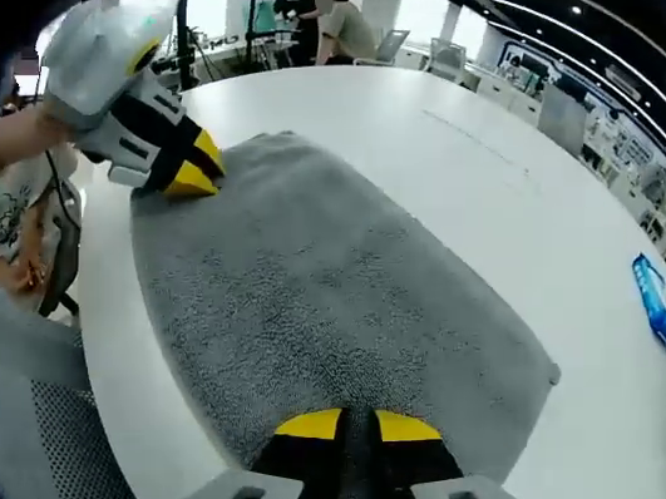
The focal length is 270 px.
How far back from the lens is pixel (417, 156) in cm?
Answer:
Around 29.6 cm.
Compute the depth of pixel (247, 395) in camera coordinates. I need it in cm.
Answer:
I'd say 10.6 cm.
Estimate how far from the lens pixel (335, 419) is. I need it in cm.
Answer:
8.6 cm, roughly.
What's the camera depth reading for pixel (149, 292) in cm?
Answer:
The depth is 14.3 cm.
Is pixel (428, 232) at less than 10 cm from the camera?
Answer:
No
